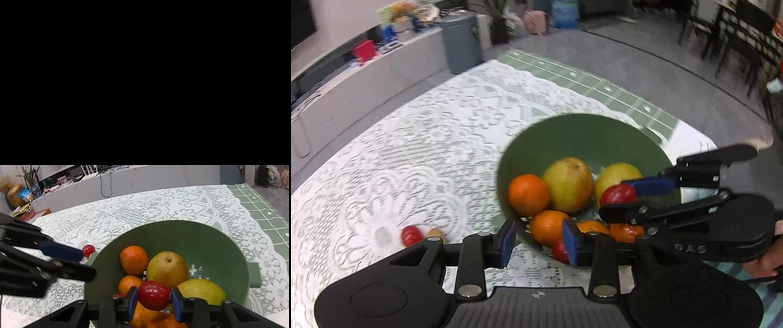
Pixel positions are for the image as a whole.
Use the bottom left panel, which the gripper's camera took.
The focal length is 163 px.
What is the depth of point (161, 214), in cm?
43.4
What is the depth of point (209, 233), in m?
0.225
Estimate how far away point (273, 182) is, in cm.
136.7
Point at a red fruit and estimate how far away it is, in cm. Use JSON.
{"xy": [153, 295], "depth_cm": 13.2}
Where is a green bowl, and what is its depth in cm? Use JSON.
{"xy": [200, 236], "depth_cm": 23.7}
